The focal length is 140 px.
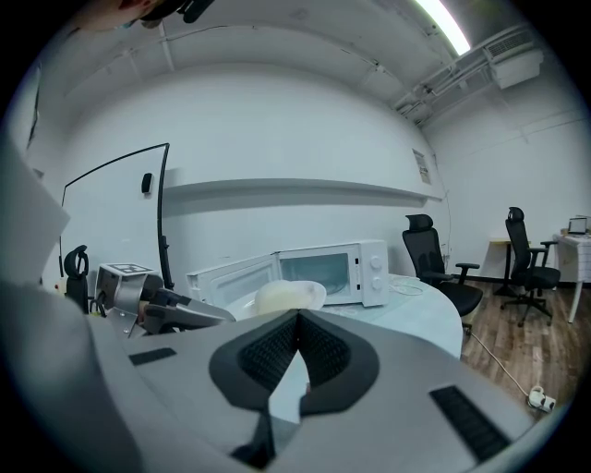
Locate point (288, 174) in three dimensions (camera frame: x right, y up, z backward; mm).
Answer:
(-57, 431, -896)

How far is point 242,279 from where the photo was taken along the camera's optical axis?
37.9 cm

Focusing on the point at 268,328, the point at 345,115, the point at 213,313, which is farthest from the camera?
the point at 345,115

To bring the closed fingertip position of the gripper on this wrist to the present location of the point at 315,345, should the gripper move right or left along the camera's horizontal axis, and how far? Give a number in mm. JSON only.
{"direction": "right", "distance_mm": 19}

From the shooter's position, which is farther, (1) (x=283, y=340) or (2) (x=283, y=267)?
(2) (x=283, y=267)

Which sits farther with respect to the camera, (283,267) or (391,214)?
(391,214)

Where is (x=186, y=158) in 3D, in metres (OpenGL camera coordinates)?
(-0.740, 0.533, -0.719)

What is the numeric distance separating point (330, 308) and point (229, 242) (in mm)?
761

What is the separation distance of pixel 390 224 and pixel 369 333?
5.235 ft

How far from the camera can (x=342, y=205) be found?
3.763 feet

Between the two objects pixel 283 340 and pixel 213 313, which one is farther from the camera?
pixel 213 313

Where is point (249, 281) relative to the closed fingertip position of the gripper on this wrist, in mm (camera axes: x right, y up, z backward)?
(-141, -84, -307)

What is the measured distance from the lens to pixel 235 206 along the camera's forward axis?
0.93 m

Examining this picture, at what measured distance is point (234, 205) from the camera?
92.4 cm

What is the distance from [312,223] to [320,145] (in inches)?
24.61

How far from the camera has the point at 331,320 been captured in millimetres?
85

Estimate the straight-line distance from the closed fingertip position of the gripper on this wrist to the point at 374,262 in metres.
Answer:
0.45

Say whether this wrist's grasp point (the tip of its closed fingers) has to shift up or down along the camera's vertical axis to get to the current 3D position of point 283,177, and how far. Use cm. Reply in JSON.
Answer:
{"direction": "up", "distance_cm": 45.4}

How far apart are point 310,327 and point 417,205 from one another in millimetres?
2287

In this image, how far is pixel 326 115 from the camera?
1010 millimetres

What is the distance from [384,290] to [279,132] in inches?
45.74

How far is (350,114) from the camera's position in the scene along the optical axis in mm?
1097

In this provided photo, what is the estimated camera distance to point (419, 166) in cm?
144.7

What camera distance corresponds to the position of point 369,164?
1119mm

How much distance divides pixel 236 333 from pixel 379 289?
1.753ft

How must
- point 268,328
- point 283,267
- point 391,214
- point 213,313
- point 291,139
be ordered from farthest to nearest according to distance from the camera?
point 391,214, point 291,139, point 283,267, point 213,313, point 268,328

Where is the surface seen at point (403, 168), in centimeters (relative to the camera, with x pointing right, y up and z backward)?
(123.7, 80.4, -129.5)
